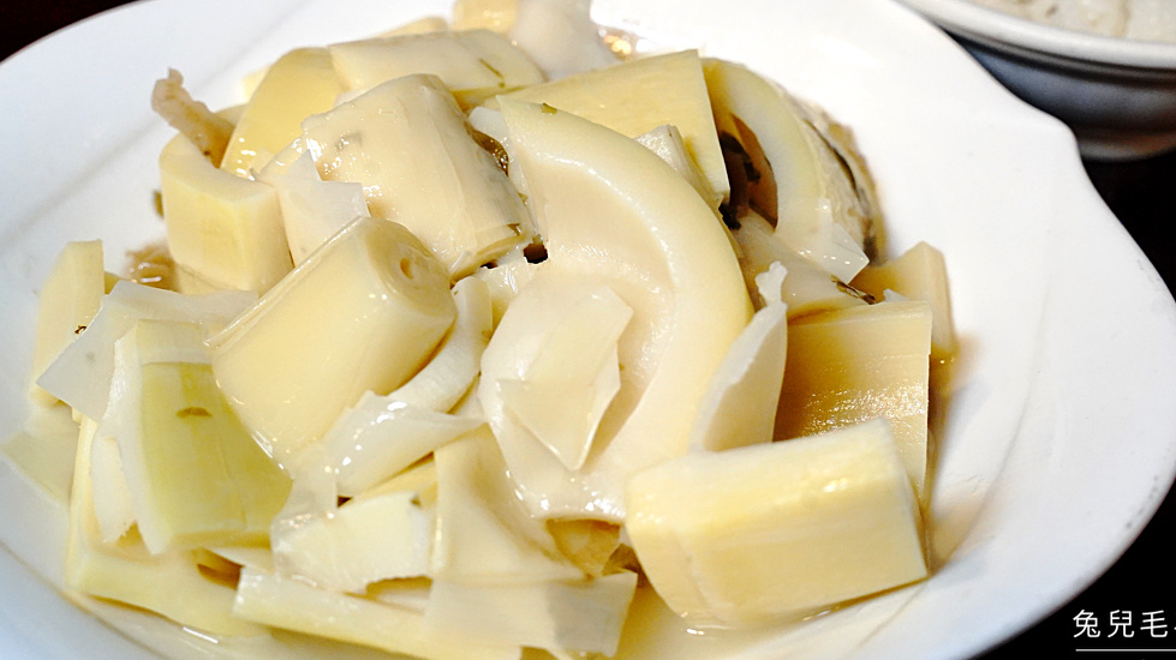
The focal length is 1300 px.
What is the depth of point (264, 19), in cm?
28.1
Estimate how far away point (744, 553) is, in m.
0.17
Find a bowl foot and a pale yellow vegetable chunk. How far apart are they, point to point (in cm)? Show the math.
Bowl foot: pixel (1129, 143), depth ≈ 31.1 cm
Pale yellow vegetable chunk: pixel (649, 273), depth ≈ 19.3 cm
Gap across the image ≈ 12.2 cm
Depth gap = 31.1 - 19.3 = 11.8 cm
Distance = √(gap across the image² + depth gap²) = √(12.2² + 11.8²) = 17.0 cm
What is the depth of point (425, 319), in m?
0.19
